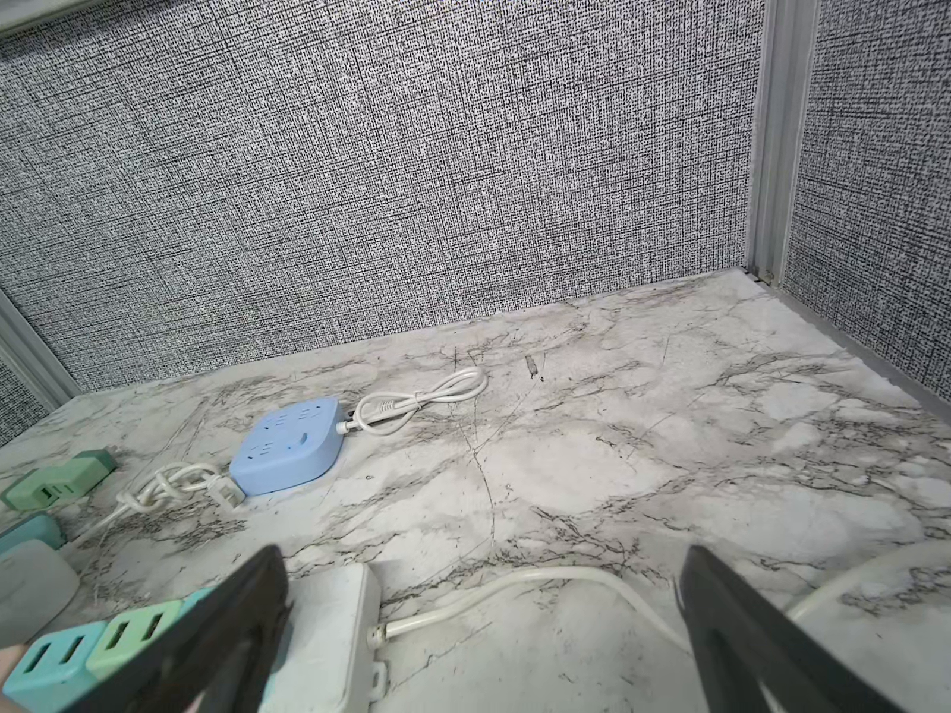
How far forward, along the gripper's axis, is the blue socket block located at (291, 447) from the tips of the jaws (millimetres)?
247 millimetres forward.
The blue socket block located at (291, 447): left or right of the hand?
Left, judging by the image.
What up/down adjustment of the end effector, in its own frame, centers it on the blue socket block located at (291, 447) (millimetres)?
The gripper should go 171 millimetres down.
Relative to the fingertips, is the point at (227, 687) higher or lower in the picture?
In the picture, the point at (227, 687) appears lower than the fingertips.
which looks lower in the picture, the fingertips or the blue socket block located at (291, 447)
In the picture, the fingertips appear lower than the blue socket block located at (291, 447).
